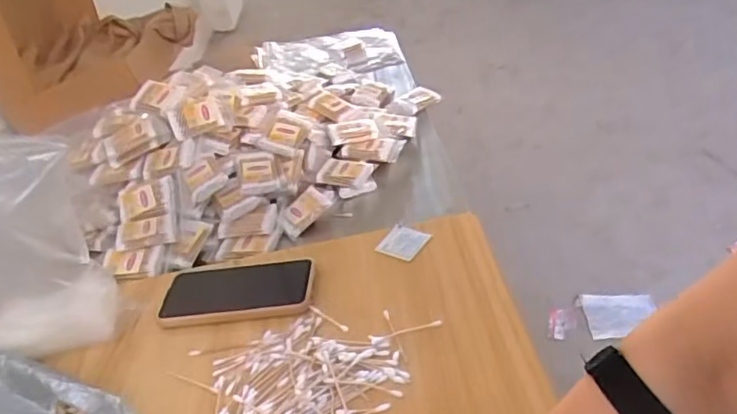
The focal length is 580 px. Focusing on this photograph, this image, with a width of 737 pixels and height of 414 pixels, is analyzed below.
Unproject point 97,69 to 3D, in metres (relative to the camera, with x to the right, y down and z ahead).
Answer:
(-0.514, -0.263, 1.149)

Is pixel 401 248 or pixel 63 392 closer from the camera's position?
pixel 63 392

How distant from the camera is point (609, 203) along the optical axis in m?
1.528

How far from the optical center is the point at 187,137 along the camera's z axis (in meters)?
0.892

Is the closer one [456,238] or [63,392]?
[63,392]

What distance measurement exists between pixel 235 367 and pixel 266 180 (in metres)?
0.336

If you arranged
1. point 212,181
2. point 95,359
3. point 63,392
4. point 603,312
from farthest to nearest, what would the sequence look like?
point 603,312
point 212,181
point 95,359
point 63,392

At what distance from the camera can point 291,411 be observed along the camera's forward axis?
511mm

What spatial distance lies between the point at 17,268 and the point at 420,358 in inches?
14.87

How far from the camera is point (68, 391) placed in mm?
505

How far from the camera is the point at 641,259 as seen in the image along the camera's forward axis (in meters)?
1.366

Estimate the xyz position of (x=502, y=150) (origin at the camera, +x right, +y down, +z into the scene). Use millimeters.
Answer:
(468, -198, 1981)

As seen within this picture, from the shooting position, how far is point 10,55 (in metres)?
1.108

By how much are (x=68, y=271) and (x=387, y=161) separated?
491 mm

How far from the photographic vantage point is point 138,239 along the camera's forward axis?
0.789 m

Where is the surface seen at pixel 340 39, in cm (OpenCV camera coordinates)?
(-6.6, -41.1, 143.5)

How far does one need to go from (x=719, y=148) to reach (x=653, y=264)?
628 mm

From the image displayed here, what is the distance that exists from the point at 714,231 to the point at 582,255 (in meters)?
0.331

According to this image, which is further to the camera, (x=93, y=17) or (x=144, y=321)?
(x=93, y=17)

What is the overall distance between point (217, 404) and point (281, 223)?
333 mm

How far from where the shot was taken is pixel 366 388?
0.517 meters

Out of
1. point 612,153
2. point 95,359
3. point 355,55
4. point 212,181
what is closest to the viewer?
point 95,359

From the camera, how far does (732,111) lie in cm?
180.8
